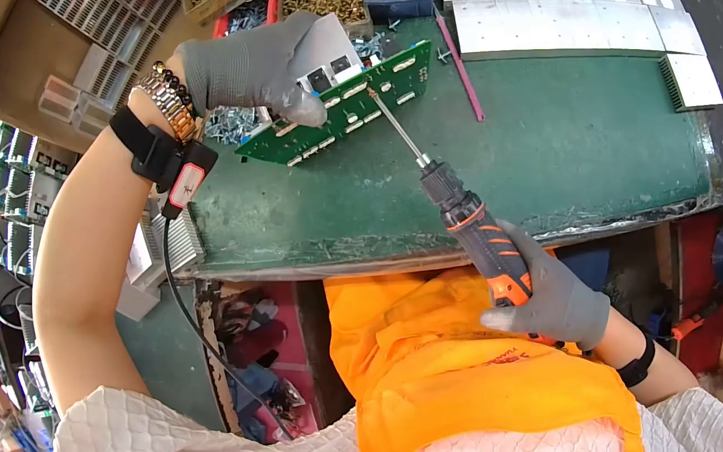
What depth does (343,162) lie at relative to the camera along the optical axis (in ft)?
1.38

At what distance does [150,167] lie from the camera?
0.704 ft

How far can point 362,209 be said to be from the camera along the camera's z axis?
41.2 cm

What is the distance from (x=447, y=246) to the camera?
39.1 centimetres

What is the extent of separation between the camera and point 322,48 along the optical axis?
280mm

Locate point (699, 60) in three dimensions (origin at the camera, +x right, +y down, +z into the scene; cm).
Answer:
(50.4, -23.4, 27.7)

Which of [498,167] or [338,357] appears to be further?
[338,357]

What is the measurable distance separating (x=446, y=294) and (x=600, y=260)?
27.9cm

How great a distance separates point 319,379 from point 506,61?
0.85 metres

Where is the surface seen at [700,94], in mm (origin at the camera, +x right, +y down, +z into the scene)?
(476, -171, 278)

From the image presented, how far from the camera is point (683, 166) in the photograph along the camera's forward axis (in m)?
0.31

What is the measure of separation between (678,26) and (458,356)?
1.903 ft

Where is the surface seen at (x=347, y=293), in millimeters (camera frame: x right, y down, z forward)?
(-24, 106, 532)

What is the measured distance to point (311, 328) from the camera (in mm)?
872

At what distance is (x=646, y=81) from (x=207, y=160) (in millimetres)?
556

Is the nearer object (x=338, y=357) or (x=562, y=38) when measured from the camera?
(x=562, y=38)

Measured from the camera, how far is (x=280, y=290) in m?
0.86

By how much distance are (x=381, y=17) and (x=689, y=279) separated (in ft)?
3.37

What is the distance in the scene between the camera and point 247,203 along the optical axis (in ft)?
1.47

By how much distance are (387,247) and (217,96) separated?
0.831 ft
